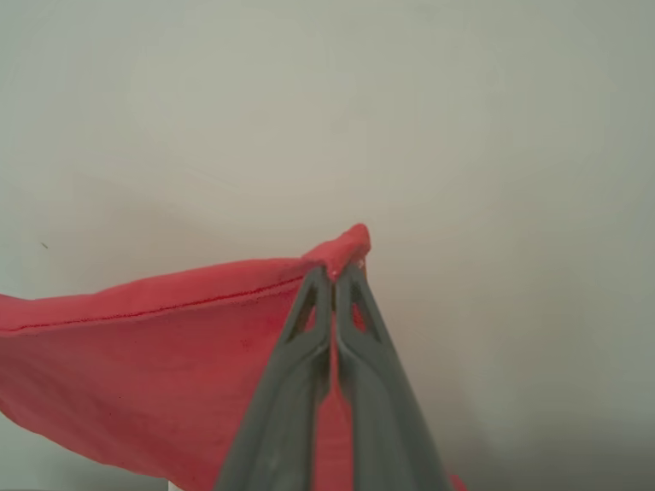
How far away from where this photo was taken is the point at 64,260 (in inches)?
16.40

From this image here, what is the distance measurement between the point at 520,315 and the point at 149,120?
1.079 ft

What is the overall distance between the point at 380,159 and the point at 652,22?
0.579 ft

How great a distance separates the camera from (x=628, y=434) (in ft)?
1.23

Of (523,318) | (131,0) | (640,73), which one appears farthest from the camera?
(523,318)

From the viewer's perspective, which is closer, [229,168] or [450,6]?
[450,6]

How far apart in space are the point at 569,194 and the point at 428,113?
11.2 cm

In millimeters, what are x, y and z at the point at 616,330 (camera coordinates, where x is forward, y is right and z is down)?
(322, 231, 69)

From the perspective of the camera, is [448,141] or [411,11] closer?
[411,11]

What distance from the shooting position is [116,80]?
30.8 cm

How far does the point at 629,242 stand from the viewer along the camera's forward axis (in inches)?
11.16

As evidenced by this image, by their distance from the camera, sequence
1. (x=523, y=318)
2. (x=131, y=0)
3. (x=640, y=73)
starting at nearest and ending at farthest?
(x=640, y=73), (x=131, y=0), (x=523, y=318)

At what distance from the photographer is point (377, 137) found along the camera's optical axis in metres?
0.29

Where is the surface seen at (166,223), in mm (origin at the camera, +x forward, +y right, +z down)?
(366, -139, -19)

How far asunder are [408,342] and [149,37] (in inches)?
12.39

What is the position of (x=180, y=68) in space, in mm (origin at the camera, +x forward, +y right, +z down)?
(292, -103, -124)

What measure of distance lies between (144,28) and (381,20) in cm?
16.1

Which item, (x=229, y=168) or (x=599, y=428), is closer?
(x=229, y=168)

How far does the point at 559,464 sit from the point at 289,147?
16.08 inches

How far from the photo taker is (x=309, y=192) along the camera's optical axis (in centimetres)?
32.0

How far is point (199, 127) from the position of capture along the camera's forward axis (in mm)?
313

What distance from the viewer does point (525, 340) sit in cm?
34.6

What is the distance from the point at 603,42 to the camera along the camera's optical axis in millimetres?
228
